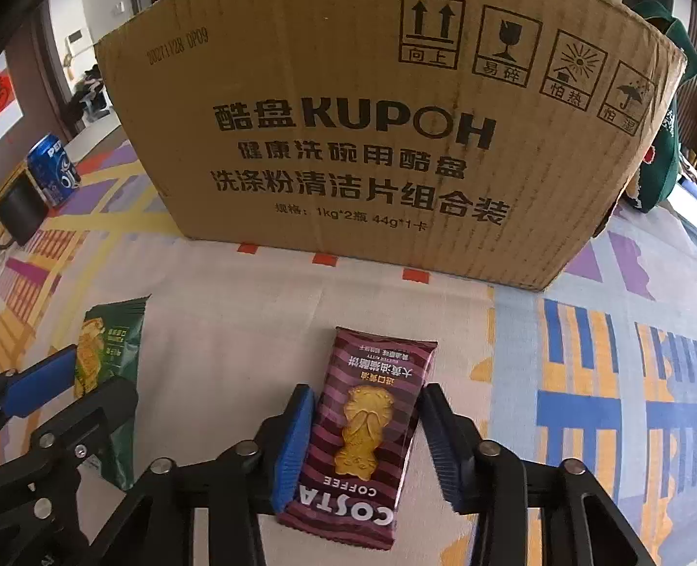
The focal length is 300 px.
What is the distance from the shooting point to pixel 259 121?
9.9cm

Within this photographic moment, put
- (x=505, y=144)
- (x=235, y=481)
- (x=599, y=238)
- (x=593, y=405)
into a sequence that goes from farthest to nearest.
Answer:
(x=599, y=238) → (x=593, y=405) → (x=505, y=144) → (x=235, y=481)

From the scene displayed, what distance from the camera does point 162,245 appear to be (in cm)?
18.6

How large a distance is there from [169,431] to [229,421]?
0.036 meters

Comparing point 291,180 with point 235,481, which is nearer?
point 235,481

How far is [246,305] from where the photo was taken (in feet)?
0.499

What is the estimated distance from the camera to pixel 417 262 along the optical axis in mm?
152

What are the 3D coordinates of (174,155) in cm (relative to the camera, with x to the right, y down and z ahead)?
(-8.5, -6.4, 11.9)

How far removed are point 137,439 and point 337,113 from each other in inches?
6.81

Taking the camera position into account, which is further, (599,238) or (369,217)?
(599,238)

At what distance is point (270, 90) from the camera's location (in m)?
0.086

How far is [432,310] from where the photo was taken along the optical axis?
14.4cm

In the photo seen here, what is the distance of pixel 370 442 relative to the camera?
100 mm

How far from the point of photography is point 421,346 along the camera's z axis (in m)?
0.121

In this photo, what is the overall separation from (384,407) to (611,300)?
0.165m

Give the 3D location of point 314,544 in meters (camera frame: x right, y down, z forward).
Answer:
(-0.016, 0.103, 0.085)

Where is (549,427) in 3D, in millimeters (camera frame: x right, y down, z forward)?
(93, 65, 104)

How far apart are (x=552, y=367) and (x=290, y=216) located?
0.499ft

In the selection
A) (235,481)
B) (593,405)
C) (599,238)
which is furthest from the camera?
(599,238)

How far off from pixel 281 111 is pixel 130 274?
0.537 ft

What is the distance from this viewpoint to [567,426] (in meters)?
0.102

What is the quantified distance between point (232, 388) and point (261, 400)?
0.016 m

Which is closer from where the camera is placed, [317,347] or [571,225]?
[571,225]
